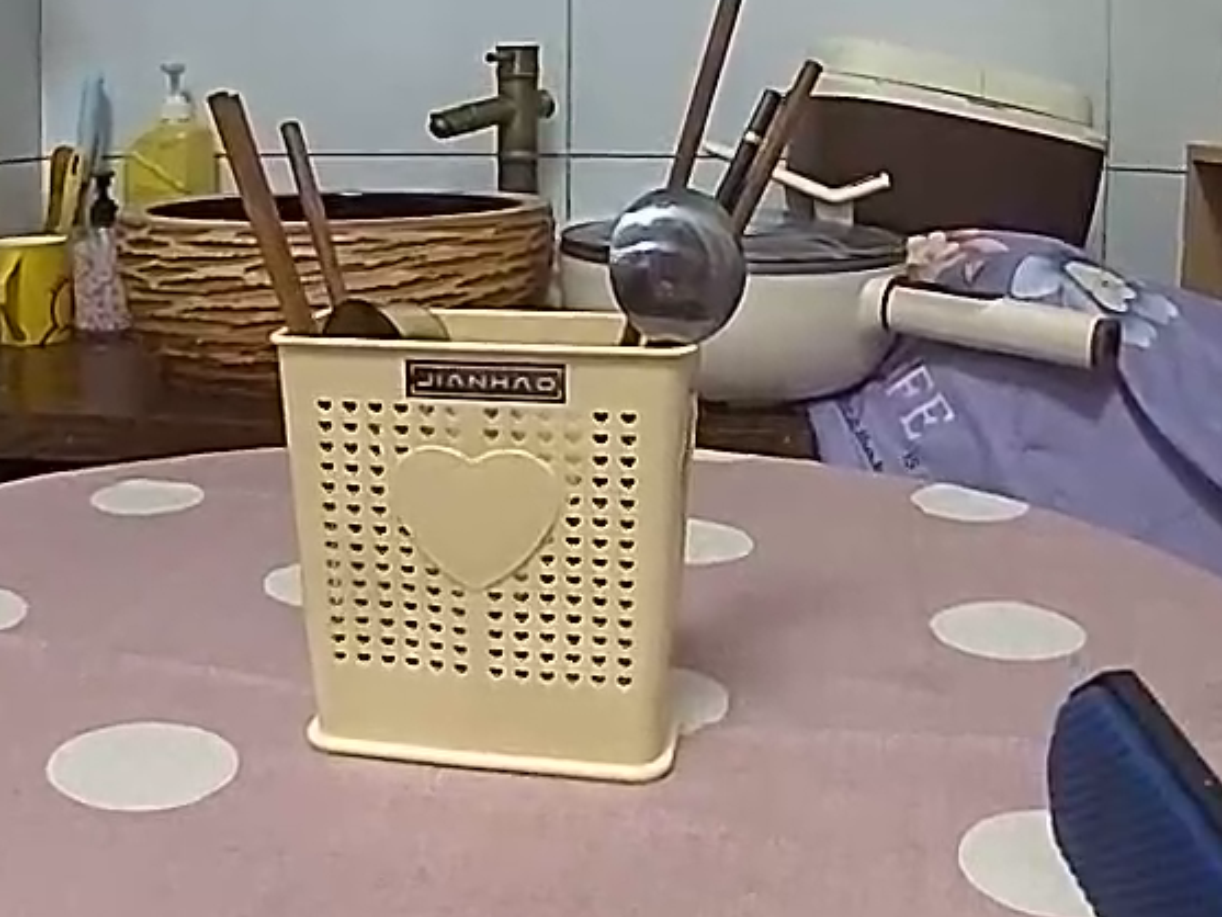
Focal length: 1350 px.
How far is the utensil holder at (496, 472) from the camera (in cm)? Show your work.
Physical span ≈ 13.2 cm
Opposite edges: (299, 536), (683, 548)
Apparent span = √((683 − 299)² + (548 − 536)²) = 384 px
Depth = focal length × physical span ÷ apparent span = 1350 × 13.2 ÷ 384 = 46.4 cm
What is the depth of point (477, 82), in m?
1.418
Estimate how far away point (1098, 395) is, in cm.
88.4
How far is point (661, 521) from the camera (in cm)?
43.4
